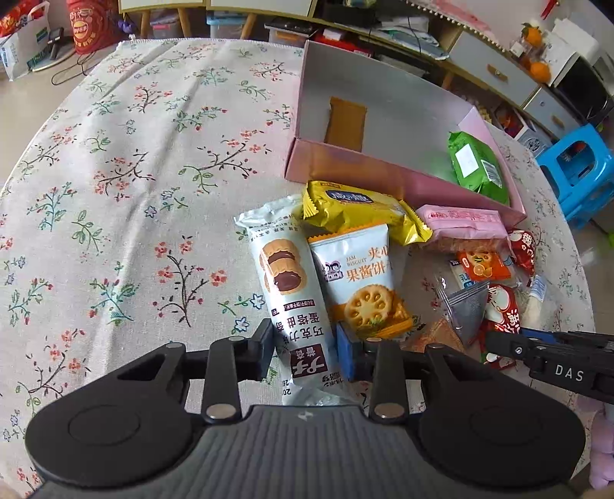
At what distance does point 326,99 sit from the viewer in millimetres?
281

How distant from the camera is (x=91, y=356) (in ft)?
0.445

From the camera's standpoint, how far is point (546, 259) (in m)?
0.281

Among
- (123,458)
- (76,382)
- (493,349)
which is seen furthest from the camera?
(493,349)

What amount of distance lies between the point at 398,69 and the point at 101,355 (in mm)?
418

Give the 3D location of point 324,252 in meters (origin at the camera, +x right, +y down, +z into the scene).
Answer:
(0.012, -0.005, 0.171)

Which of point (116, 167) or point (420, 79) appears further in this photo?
point (420, 79)

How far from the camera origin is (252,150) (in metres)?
0.227

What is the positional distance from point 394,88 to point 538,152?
1.348 m

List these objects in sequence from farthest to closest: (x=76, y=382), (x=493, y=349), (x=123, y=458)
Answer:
(x=493, y=349), (x=76, y=382), (x=123, y=458)

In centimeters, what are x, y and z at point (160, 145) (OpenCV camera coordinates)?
(-12.3, -10.0, 20.9)

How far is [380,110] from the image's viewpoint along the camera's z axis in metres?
0.301

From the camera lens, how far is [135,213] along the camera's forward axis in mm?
180

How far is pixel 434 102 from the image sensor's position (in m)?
0.322

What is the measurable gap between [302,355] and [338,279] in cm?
5.1

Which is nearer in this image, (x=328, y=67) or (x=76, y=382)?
(x=76, y=382)

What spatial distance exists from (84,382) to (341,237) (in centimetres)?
18.8

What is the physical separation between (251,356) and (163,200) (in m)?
0.146

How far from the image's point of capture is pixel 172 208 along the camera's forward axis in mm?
189

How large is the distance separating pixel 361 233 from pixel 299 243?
0.122 feet

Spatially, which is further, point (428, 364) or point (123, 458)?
point (428, 364)

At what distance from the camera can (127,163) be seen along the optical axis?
19.6cm

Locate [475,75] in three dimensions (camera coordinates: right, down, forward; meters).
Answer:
(0.700, -0.760, 0.827)
